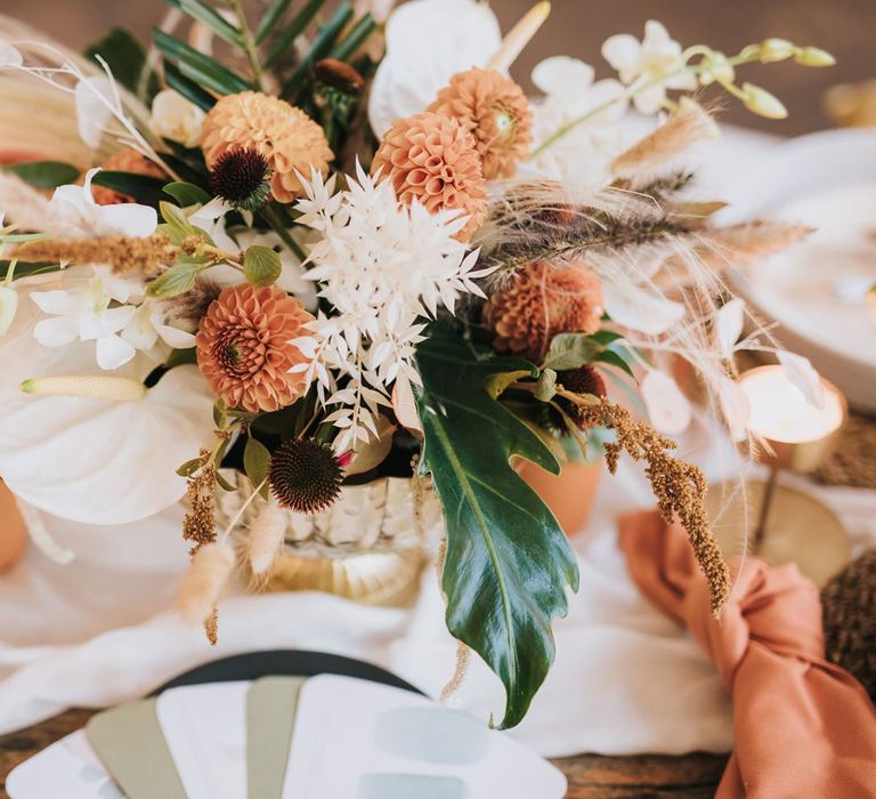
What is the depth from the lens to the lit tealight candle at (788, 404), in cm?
50.3
